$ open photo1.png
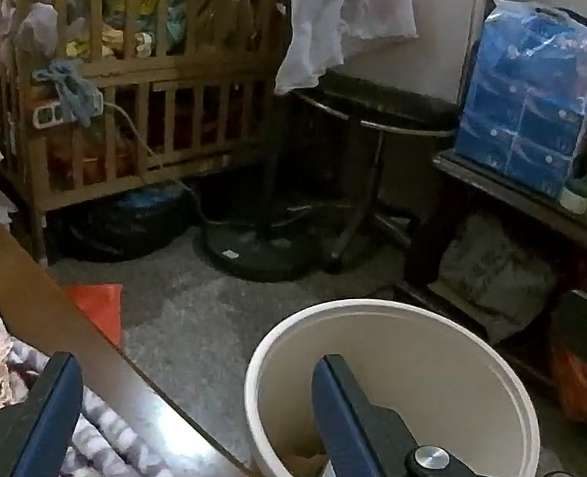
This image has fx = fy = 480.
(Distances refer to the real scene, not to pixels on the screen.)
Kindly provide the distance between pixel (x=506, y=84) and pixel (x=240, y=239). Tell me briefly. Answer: 827 mm or so.
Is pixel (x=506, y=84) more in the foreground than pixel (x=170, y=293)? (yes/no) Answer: yes
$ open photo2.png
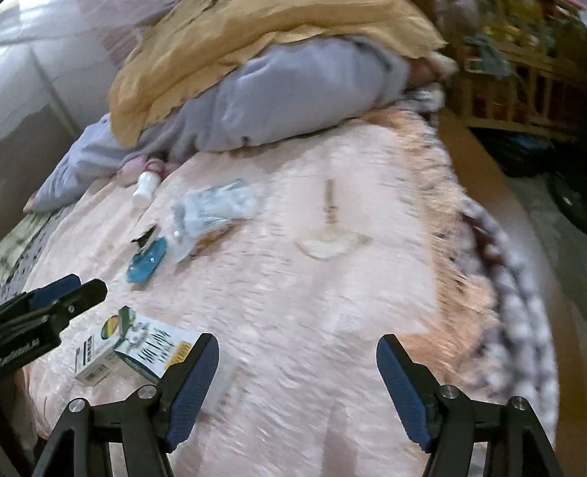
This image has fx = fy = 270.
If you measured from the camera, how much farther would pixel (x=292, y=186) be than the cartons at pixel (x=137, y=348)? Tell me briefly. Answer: Just about 130 mm.
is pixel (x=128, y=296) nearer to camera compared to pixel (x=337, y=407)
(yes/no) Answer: no
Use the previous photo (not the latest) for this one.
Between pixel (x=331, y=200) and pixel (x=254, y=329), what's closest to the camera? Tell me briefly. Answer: The nearer one is pixel (x=254, y=329).
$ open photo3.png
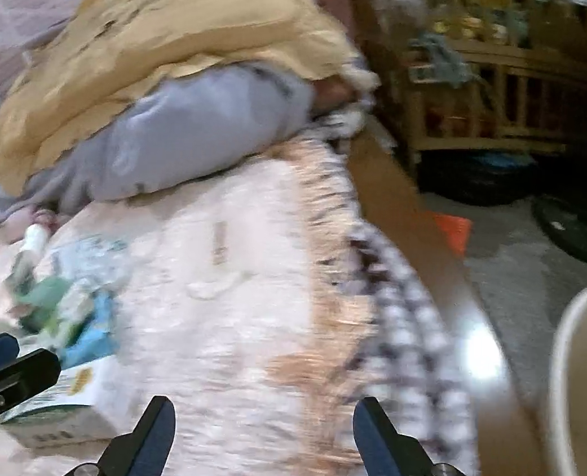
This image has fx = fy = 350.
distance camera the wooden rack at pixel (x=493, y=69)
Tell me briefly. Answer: 802 mm.
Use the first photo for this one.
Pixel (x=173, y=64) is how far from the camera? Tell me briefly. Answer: It's about 1114 mm away.
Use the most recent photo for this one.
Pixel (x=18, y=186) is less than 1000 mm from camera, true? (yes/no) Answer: yes
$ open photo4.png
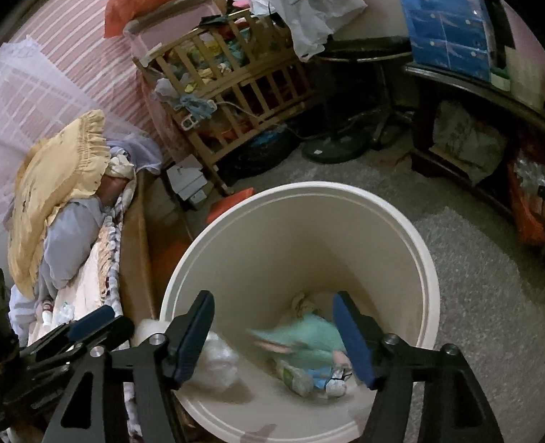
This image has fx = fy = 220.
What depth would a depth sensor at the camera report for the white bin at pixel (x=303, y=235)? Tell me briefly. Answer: Depth: 297 mm.
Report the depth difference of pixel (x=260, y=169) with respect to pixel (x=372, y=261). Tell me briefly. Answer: 864 mm farther.
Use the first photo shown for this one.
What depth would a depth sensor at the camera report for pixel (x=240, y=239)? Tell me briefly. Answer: Around 1360 mm.
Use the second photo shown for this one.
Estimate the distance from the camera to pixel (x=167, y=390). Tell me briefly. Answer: Its depth is about 67 mm.
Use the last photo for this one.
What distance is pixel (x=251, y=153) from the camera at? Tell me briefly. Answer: It's 1062 mm away.
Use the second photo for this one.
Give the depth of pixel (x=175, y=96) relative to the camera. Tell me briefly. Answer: That's 406 mm.
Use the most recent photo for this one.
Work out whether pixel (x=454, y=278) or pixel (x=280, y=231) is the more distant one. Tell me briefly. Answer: Pixel (x=454, y=278) is the more distant one.
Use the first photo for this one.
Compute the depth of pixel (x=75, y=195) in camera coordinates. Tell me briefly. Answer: It's about 1062 mm away.
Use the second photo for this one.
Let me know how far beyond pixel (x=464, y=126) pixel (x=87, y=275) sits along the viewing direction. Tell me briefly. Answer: 65 mm farther.
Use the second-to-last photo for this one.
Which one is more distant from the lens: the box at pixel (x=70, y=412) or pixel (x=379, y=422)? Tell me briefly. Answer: The box at pixel (x=70, y=412) is the more distant one.
